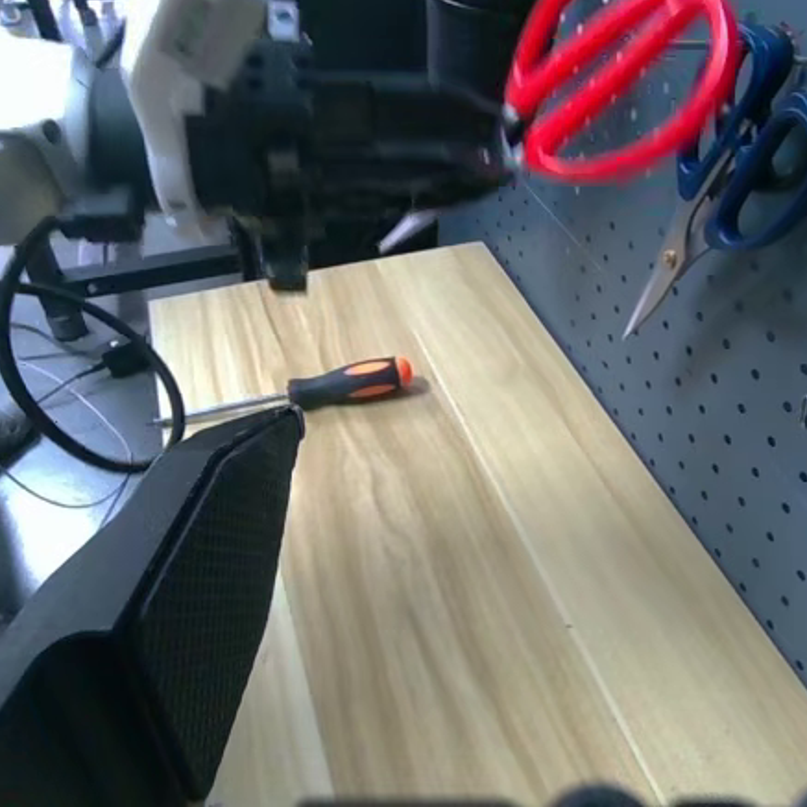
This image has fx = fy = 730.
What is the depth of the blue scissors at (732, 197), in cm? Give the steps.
Actual span: about 5.3 cm
Endpoints: (678, 172), (794, 226)
Span in the image = sqrt((794 - 678)^2 + (226 - 172)^2) = 128 px
Depth = focal length * actual span / span in the image = 730 * 5.3 / 128 = 30.2 cm
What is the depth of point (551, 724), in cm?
34.6
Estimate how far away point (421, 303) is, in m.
0.596
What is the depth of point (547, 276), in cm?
56.1
